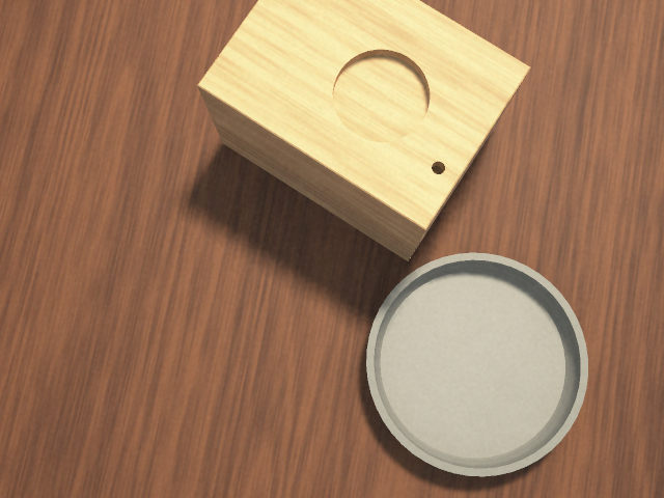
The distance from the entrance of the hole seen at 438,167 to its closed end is 6 millimetres.
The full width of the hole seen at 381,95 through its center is 36 millimetres.
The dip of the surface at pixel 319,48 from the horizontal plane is 0 degrees.
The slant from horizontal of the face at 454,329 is 0 degrees.
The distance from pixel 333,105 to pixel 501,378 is 141 millimetres.
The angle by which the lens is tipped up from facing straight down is 10 degrees.
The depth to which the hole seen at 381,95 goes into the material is 5 millimetres.
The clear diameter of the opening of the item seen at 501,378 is 87 millimetres.
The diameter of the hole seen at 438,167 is 5 millimetres.
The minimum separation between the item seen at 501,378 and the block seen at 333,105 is 6 millimetres.
